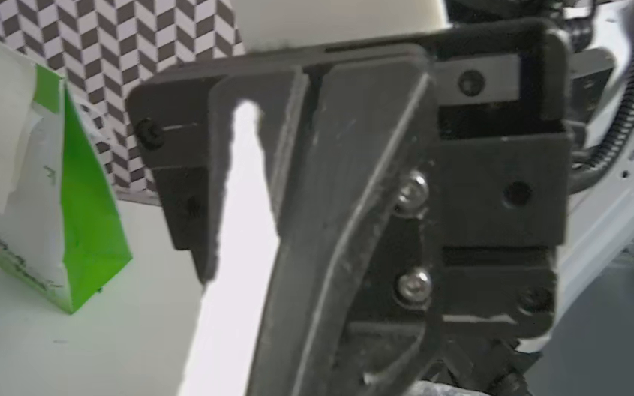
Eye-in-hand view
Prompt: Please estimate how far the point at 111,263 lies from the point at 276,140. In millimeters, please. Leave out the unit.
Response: 546

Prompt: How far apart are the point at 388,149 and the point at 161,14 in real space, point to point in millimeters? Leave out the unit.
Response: 581

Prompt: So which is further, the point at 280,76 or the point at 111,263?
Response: point at 111,263

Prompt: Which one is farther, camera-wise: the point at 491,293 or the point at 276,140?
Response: point at 491,293

